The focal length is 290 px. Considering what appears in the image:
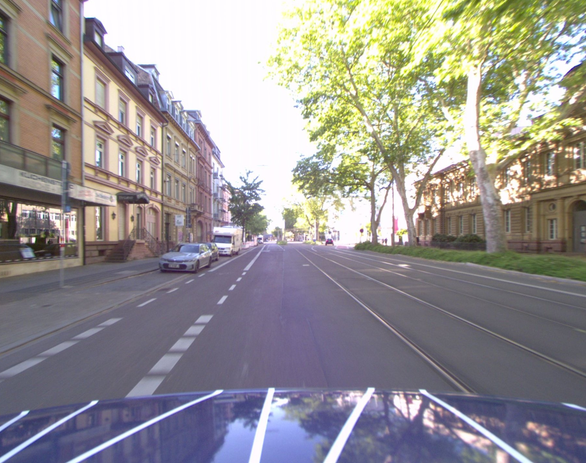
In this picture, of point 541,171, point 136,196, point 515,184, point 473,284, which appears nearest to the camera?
point 473,284

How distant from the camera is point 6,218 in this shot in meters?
13.7

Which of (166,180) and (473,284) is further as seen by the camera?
(166,180)

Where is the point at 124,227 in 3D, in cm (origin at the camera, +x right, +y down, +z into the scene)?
(-1181, -30, 1959)

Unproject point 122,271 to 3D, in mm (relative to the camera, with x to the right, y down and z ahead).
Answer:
(-8241, 1940, 13478)

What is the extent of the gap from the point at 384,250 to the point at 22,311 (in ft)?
95.9

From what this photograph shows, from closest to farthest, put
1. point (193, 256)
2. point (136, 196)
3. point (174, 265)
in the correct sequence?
point (174, 265)
point (193, 256)
point (136, 196)

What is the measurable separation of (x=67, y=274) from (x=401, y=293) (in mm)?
13509

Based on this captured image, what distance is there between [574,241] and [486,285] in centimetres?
1922

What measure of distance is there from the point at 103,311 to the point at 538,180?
104ft

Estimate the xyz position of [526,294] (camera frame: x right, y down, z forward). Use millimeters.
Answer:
(6602, 1814, 8912)

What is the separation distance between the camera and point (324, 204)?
264ft

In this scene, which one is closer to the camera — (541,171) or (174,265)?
(174,265)

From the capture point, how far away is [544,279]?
474 inches

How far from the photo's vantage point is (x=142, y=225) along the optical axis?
22.1m

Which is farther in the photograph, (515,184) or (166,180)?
(515,184)

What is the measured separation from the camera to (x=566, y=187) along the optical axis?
23333 millimetres

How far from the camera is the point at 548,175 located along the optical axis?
25914 millimetres

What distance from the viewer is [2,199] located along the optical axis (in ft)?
33.9

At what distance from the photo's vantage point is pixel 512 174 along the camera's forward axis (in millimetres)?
29890

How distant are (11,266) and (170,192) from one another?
18175 millimetres

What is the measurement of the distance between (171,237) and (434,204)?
116 feet

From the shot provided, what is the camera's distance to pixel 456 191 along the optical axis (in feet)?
128
